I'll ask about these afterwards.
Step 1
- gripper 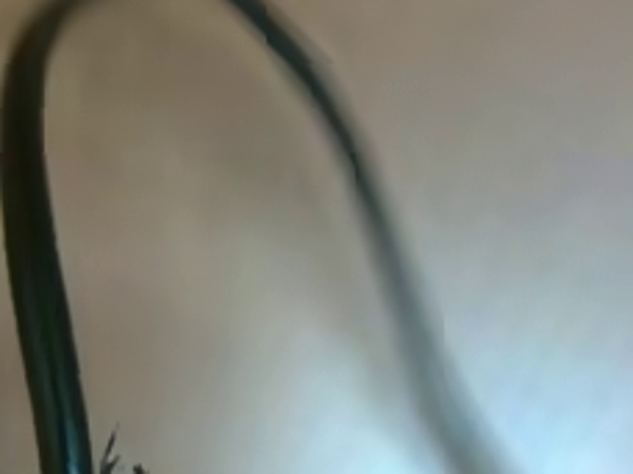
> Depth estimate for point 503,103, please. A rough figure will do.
23 cm
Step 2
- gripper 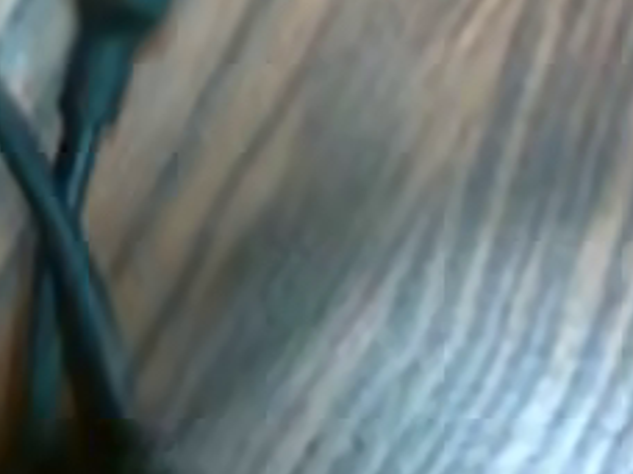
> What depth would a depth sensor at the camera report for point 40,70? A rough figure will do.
10 cm
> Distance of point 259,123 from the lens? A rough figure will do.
10 cm
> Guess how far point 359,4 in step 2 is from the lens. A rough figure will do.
11 cm
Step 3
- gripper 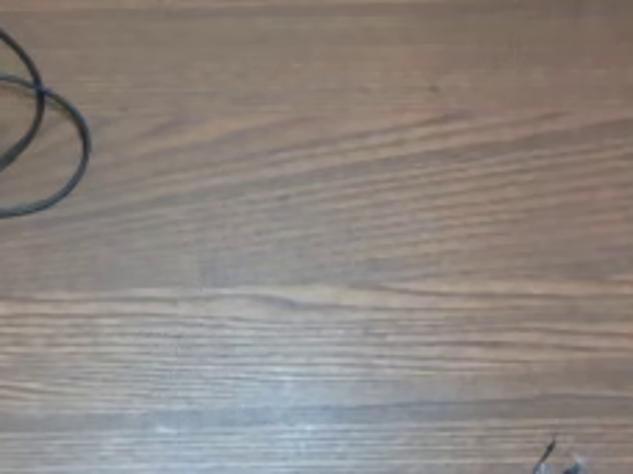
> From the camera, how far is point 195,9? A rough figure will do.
62 cm
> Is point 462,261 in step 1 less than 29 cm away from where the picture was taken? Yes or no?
Yes
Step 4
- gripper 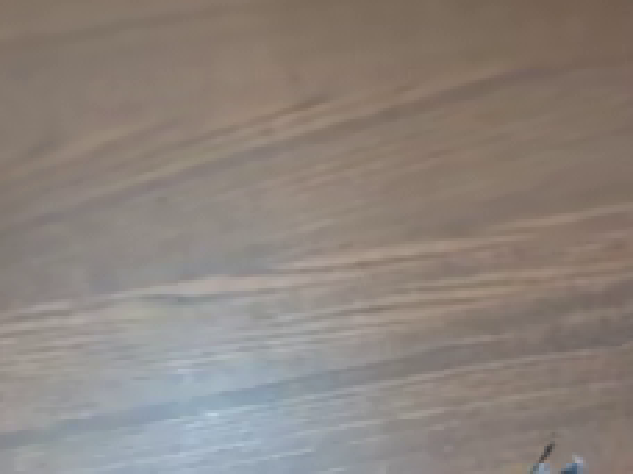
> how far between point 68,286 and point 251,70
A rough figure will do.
21 cm
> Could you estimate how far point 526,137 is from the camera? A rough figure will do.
67 cm
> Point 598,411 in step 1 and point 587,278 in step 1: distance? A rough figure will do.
3 cm
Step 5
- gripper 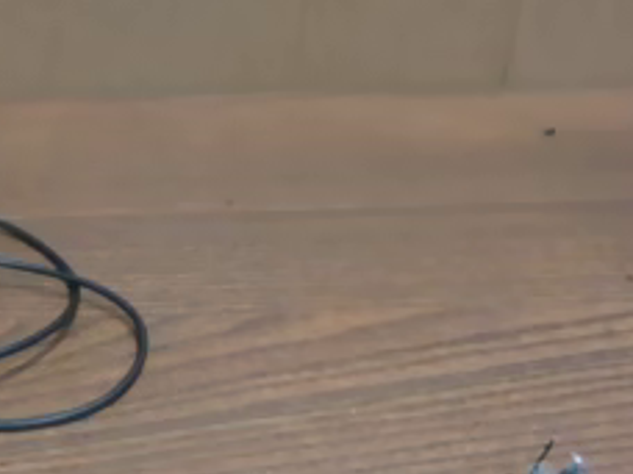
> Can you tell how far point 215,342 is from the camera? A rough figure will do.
39 cm
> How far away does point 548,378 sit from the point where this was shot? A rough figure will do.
40 cm
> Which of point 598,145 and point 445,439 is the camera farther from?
Point 598,145
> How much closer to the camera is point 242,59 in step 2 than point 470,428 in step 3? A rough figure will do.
44 cm
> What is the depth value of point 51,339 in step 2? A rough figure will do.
10 cm
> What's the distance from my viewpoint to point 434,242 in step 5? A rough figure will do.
48 cm
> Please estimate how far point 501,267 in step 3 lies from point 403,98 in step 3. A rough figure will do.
13 cm
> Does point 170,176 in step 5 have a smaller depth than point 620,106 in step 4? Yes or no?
Yes
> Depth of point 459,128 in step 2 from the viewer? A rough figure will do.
11 cm
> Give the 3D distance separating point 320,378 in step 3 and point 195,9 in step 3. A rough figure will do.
27 cm
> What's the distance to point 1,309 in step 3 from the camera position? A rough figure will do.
50 cm
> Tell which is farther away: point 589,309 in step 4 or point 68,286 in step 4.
Point 589,309 in step 4
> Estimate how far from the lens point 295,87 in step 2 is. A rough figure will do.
10 cm
